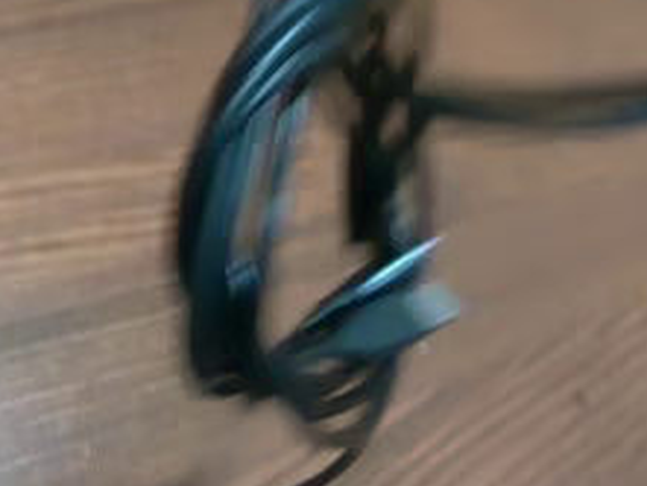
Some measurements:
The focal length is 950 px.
the camera and the spot at 551,21 less than 40 centimetres apart? Yes or no?
=> No
Could you estimate how far the spot at 60,382 is from the camera? No need to be exact.
=> 37 centimetres
How far apart are the spot at 610,68 and the spot at 159,133 in real space, point to point? No need to be exact.
=> 46 centimetres
